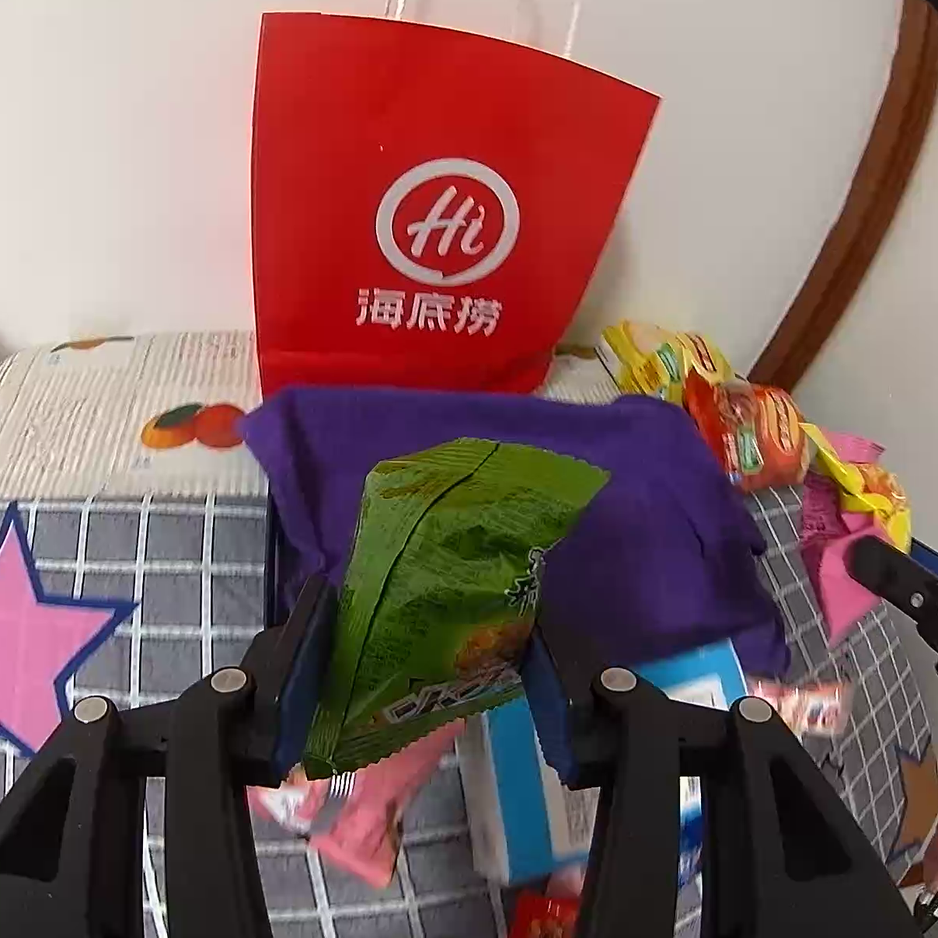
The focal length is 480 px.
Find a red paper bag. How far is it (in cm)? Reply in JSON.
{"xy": [440, 182], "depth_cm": 22.9}
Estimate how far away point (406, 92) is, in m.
0.184
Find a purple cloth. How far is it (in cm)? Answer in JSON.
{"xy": [656, 574], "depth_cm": 30.6}
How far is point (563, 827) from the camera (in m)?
0.150
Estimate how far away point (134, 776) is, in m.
0.060
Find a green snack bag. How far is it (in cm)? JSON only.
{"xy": [458, 525], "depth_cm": 9.4}
